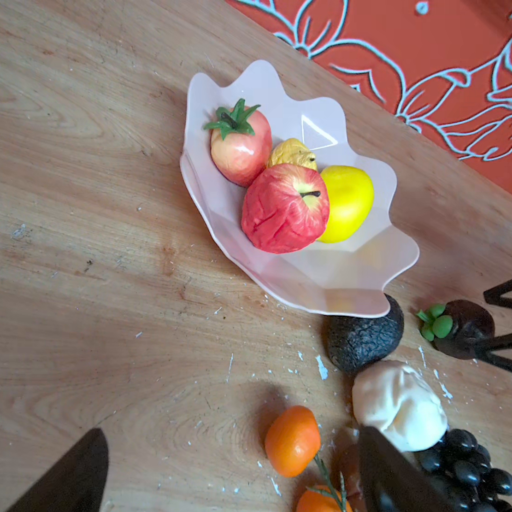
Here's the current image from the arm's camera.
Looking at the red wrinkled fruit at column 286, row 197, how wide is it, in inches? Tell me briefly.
2.8 inches wide.
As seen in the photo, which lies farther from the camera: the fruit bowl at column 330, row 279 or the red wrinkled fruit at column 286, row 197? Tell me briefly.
The fruit bowl, it's more distant.
